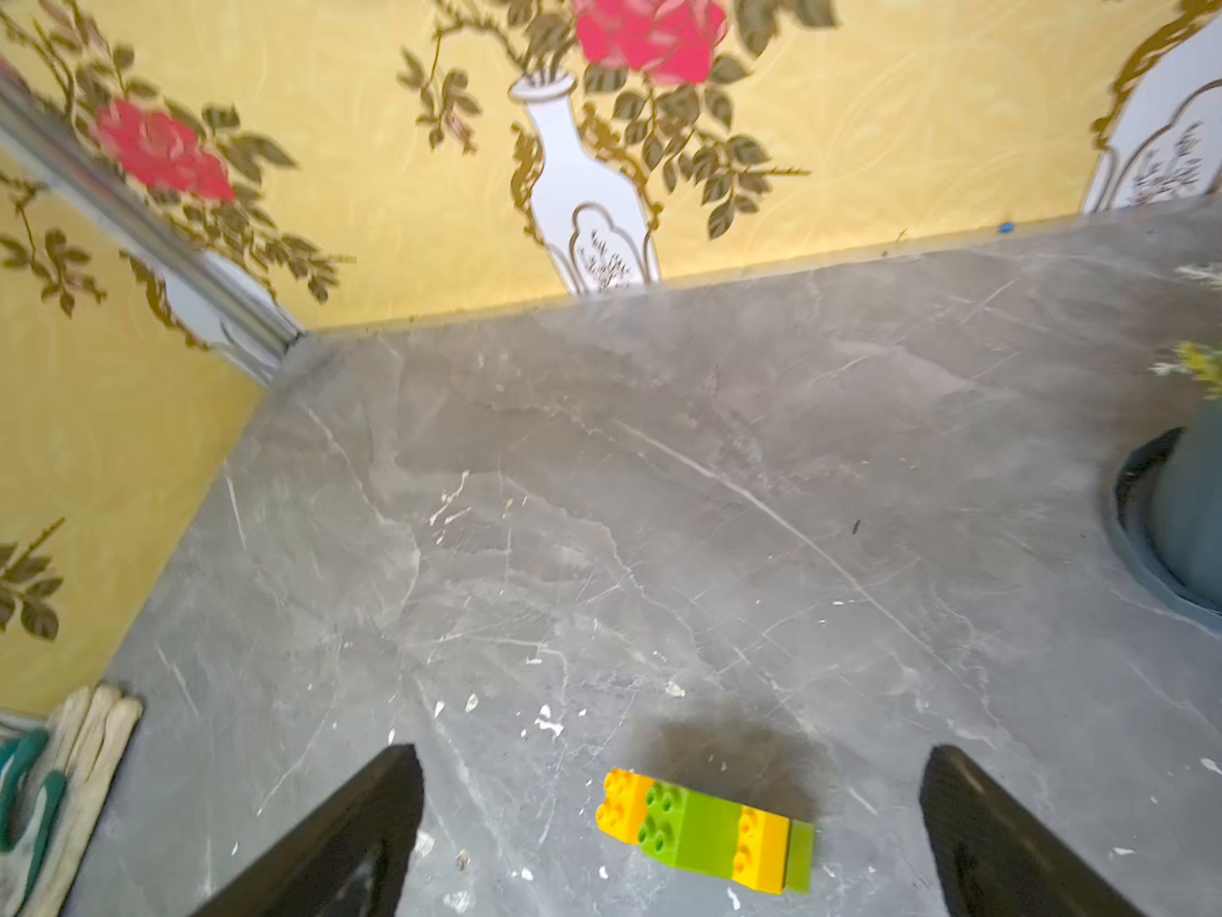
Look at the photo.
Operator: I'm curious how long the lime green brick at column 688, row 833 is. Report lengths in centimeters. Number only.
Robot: 4.8
